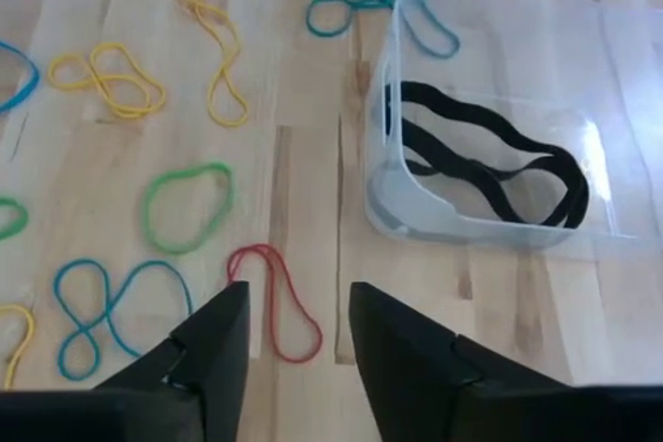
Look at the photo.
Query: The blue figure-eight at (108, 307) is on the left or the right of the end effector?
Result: Left.
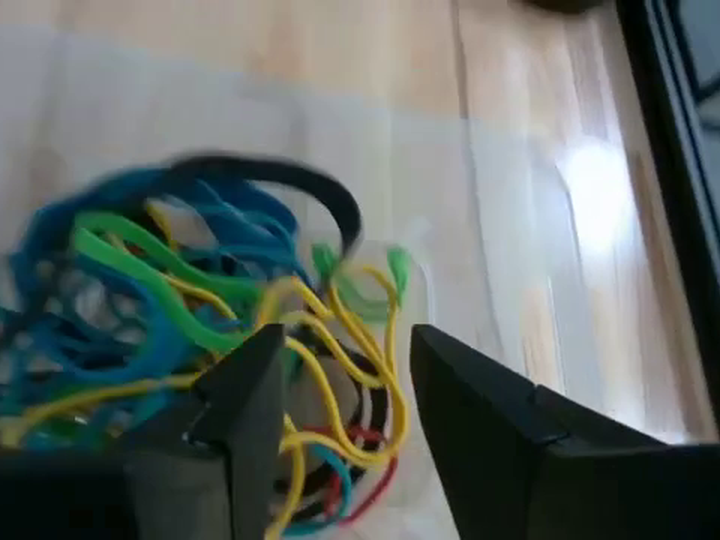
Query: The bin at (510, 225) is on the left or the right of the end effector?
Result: Right.
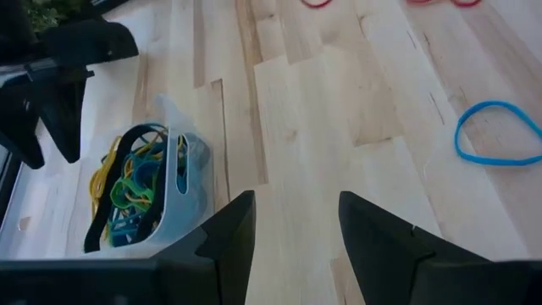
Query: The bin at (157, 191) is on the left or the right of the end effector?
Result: Left.
